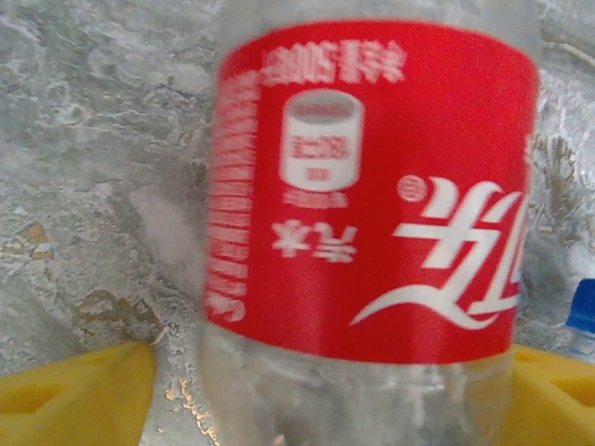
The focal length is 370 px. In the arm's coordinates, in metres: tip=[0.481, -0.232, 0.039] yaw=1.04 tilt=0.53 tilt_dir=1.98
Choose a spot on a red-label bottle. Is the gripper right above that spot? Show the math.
Red-label bottle: pixel (372, 186)
Going straight down, the gripper lands at: (307, 360)
Gap right in the image: about -0.005 m, after correcting for the viewing angle (in raw pixels, the point is right of the landing spot)
Gap up in the image: about 0.041 m
Image right, in the arm's axes = (cos(yaw), sin(yaw)) = (cos(1.04), sin(1.04)) = (0.506, 0.862)
Image up, in the arm's axes = (-sin(yaw), cos(yaw)) = (-0.862, 0.506)
Move = gap right * image right + gap up * image up = -0.005 * (0.506, 0.862) + 0.041 * (-0.862, 0.506) = (-0.038, 0.016) m
Goal = tip + move = (0.481, -0.232) + (-0.038, 0.016) = (0.443, -0.216) m
Distance to move = sqrt((-0.038)^2 + 0.016^2) = 0.041 m
Lined up (within 0.02 m)? 0.041 >= 0.02, so no
